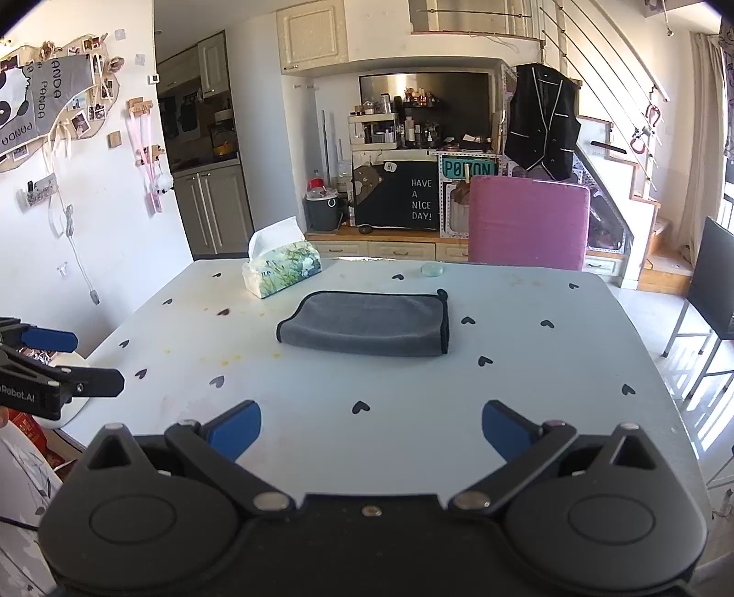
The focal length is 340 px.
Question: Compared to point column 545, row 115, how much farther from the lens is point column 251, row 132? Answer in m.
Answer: 0.52

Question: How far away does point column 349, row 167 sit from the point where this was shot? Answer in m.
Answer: 2.57

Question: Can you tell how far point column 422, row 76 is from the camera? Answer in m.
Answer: 2.01

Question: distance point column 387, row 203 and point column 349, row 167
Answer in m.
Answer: 0.58

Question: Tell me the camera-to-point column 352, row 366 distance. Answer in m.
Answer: 0.55

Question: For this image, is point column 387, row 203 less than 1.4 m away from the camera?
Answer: No

